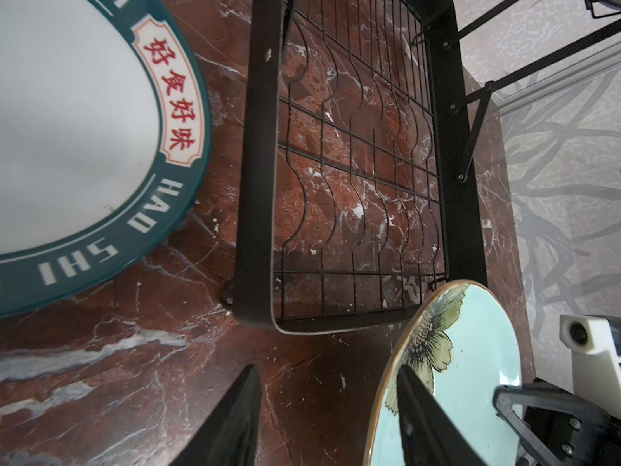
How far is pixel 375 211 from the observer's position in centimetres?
29.8

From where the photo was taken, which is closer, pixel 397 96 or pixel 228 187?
pixel 228 187

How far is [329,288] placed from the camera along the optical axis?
240 mm

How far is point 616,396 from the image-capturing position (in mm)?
203

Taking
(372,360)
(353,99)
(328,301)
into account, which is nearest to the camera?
(328,301)

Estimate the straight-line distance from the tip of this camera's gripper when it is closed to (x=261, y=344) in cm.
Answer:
11.3

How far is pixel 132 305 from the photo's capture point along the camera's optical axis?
158 millimetres

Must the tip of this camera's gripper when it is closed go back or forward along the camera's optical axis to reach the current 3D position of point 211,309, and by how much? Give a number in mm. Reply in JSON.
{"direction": "forward", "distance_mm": 86}

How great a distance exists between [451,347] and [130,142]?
256 millimetres

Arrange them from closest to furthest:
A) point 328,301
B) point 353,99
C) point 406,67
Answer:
point 328,301 < point 353,99 < point 406,67

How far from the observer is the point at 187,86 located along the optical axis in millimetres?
174

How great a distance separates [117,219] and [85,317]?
1.97 inches

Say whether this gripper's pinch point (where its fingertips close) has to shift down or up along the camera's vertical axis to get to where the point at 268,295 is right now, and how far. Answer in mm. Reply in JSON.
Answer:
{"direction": "up", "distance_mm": 22}

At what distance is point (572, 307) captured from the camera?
0.554 m

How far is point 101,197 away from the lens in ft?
0.494

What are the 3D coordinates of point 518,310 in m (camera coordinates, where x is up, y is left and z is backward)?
(-0.162, -0.462, -0.541)

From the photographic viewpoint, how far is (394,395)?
5.69 inches

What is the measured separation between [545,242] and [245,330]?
759 mm

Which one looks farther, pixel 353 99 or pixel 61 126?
pixel 353 99

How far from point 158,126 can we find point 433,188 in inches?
14.11

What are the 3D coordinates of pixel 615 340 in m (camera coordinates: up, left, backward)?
(-0.093, -0.281, -0.216)

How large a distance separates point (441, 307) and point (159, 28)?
25.4cm

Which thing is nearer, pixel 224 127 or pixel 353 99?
pixel 224 127

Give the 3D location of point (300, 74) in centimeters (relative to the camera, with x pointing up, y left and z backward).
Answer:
(14.7, 0.9, -25.9)

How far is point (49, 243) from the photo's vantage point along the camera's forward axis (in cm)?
13.5

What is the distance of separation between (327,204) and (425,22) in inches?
13.77

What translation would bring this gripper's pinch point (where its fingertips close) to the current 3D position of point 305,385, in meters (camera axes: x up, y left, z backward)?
(-0.064, 0.011, -0.115)
